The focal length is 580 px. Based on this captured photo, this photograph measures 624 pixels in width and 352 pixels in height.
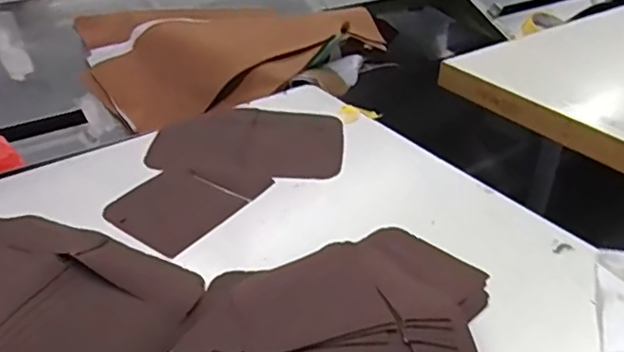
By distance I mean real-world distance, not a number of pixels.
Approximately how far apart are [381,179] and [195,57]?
35.5 cm

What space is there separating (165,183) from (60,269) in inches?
5.63

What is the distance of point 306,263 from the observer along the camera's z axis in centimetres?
43.4

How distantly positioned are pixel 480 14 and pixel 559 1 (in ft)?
0.539

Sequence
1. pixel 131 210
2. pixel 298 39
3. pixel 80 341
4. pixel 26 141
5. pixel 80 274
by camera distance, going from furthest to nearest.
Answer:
pixel 298 39 > pixel 26 141 > pixel 131 210 > pixel 80 274 > pixel 80 341

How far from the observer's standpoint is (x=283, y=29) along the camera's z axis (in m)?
0.855

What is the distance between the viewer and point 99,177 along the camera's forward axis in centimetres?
53.4

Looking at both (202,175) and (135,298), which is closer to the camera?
(135,298)

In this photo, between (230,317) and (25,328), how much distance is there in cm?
13.1

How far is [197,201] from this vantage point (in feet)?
1.669

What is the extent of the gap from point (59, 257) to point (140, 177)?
133 millimetres

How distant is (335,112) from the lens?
25.63 inches

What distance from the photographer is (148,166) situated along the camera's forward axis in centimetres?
55.2

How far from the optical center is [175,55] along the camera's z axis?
80.8 centimetres

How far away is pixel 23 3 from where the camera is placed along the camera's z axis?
0.819 meters

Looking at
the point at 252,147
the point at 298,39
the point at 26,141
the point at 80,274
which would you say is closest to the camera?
the point at 80,274

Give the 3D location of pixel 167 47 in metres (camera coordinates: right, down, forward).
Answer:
(-0.199, -0.176, 0.804)

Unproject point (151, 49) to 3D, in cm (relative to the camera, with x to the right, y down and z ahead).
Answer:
(-22.2, -17.5, 80.7)

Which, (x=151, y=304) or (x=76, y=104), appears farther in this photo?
(x=76, y=104)

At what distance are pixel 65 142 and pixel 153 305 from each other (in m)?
0.382

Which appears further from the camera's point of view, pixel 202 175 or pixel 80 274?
pixel 202 175

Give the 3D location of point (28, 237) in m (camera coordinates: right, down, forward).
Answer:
(-0.222, 0.048, 0.456)

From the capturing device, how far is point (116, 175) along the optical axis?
53.7 centimetres
